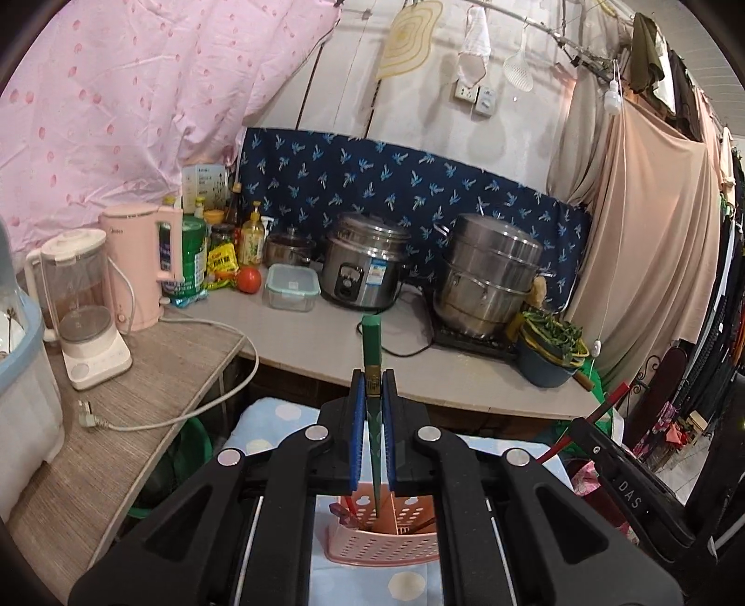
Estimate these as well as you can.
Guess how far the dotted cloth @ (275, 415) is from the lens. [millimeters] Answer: Estimated at 485 mm.
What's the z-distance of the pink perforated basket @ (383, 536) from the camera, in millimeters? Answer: Approximately 206 mm.
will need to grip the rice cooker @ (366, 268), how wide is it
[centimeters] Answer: The rice cooker @ (366, 268): about 23.2 cm.
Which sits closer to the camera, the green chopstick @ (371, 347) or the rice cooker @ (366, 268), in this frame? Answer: The green chopstick is closest.
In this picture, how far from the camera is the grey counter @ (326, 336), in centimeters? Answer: Looks like 70.0 cm.
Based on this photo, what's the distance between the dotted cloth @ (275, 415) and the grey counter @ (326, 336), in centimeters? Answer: That's roughly 25.9 cm.
